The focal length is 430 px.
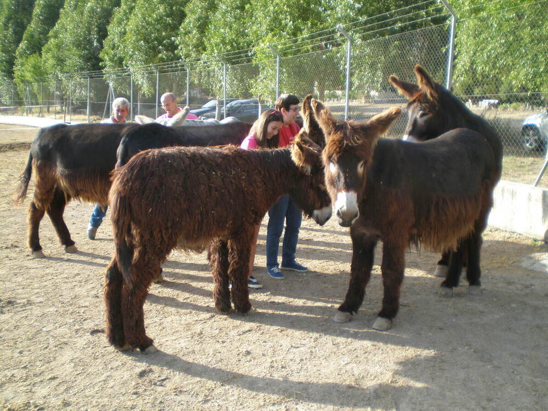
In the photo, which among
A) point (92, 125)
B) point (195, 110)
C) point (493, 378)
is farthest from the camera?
point (195, 110)

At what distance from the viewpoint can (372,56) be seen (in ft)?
29.3

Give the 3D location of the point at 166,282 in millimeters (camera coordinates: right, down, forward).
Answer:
(-1290, 927, 5215)

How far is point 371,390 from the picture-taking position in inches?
120

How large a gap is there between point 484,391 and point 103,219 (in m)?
7.14

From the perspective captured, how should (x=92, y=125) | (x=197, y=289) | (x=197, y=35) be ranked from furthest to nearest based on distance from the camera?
1. (x=197, y=35)
2. (x=92, y=125)
3. (x=197, y=289)

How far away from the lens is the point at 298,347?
3.68 meters

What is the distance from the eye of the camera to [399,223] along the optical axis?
3787 mm

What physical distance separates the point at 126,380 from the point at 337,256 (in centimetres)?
367

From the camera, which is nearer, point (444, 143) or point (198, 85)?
point (444, 143)

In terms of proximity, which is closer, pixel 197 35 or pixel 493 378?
pixel 493 378

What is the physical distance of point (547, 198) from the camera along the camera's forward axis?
20.1ft

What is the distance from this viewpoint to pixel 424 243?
13.7 feet

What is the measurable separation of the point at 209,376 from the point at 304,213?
1.85m

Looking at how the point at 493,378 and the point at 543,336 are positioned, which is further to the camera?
the point at 543,336

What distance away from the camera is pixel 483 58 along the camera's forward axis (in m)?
7.57

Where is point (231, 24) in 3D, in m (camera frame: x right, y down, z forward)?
(-2.10, -8.92, 21.41)

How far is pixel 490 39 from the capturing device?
7516 mm

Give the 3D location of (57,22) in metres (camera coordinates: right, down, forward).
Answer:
(-21.01, -17.81, 42.09)

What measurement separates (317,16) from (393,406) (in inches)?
657

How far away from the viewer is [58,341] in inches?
147

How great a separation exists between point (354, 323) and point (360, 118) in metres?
5.92

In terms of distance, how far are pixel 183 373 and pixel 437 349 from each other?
2080mm
